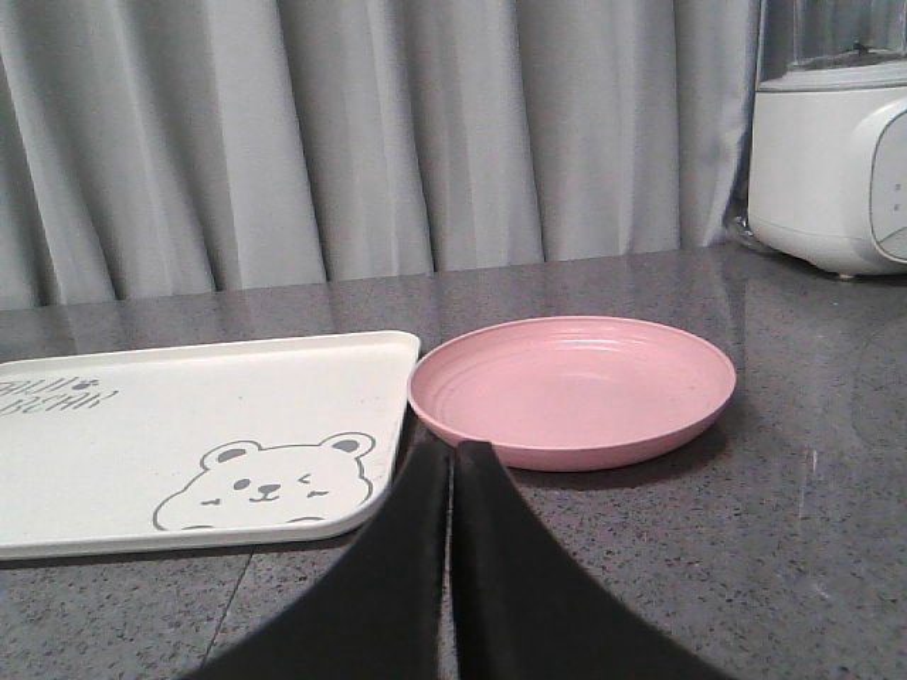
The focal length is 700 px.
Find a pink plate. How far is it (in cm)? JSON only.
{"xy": [574, 390], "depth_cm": 45.8}
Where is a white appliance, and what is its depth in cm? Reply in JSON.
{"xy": [836, 157], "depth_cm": 59.3}
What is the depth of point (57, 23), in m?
0.756
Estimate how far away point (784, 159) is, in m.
0.655
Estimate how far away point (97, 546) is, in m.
0.346
